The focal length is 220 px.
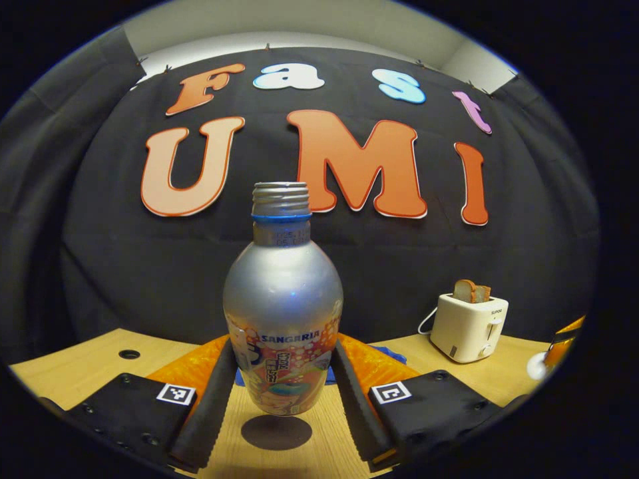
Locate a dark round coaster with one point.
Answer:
(276, 431)

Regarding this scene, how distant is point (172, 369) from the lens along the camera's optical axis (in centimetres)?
7.0

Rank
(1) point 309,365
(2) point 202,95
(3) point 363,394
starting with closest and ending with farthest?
(3) point 363,394 → (1) point 309,365 → (2) point 202,95

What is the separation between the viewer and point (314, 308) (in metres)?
0.09

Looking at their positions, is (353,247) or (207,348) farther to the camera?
(353,247)

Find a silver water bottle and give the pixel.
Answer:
(282, 313)

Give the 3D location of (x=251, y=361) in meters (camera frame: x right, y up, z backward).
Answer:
(-0.033, -0.075, -0.093)

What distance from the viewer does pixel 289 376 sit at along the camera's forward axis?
0.311 ft

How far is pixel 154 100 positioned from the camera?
1.349ft

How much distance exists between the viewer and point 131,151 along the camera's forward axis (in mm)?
381

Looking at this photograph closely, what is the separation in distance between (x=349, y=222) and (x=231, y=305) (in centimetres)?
41.3

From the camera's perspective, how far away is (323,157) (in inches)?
18.42

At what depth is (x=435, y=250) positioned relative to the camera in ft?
1.75

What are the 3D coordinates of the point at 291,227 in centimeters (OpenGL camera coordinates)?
(-1.3, 0.6, -9.4)

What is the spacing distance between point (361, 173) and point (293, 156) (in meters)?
0.17

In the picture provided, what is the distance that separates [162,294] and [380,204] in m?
0.58

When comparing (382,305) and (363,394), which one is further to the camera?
(382,305)

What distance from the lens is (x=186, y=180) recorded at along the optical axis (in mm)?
409

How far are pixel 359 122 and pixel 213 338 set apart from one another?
0.74 meters
